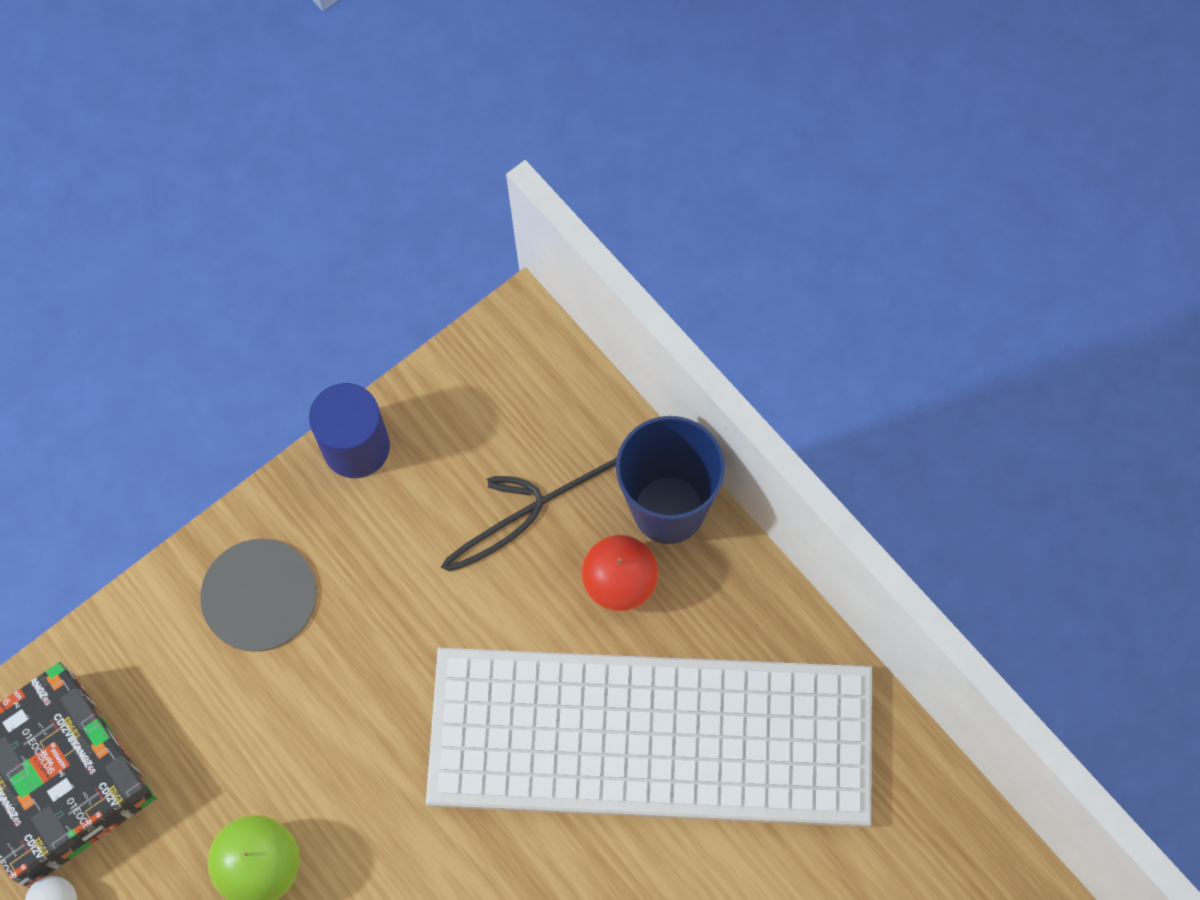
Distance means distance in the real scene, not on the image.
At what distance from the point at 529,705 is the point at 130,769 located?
322 mm

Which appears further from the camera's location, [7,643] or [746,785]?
[7,643]

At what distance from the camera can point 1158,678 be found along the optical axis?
256.8 cm

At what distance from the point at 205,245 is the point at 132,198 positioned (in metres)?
0.126

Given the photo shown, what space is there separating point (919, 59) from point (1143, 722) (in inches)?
37.72

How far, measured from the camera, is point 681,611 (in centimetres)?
173.2

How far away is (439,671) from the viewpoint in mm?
1705

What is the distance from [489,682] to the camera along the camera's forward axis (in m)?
1.701

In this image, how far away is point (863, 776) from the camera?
1669 millimetres

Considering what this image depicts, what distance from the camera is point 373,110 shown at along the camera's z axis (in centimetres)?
285.6

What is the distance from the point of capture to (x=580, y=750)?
168.0 cm

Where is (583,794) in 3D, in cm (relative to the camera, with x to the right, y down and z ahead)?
(-1.3, 27.7, 166.6)

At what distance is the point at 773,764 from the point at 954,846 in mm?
159

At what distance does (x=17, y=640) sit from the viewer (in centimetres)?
261.4

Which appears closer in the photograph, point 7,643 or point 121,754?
point 121,754

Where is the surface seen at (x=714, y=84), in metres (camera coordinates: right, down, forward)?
(0.158, -0.504, 2.858)

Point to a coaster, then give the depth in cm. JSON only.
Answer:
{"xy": [258, 595], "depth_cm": 174.0}

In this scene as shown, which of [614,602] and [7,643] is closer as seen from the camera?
[614,602]
